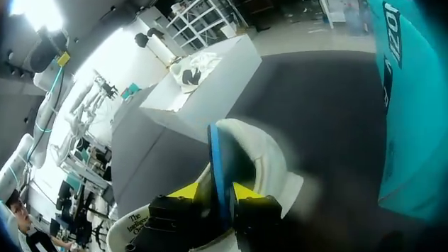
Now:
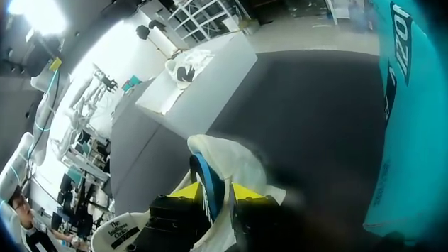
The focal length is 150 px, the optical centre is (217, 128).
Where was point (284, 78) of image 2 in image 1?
[290, 77]
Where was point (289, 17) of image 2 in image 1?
[286, 23]
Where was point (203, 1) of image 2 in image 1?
[201, 9]
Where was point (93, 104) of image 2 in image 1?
[93, 111]
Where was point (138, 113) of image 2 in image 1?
[142, 117]
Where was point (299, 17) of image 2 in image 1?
[296, 22]
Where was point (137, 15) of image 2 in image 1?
[136, 23]
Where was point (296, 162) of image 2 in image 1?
[309, 150]
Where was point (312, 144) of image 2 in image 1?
[322, 133]
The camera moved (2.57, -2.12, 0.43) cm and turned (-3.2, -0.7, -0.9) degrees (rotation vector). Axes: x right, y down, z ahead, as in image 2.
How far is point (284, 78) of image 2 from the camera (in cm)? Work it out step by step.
Same point in image 1: (290, 77)
Lens distortion: too large to triangulate
Estimated depth ≈ 27.4 cm
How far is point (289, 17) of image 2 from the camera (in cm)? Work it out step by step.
Same point in image 1: (286, 23)
Lens distortion: too large to triangulate
Estimated depth ≈ 233.7 cm
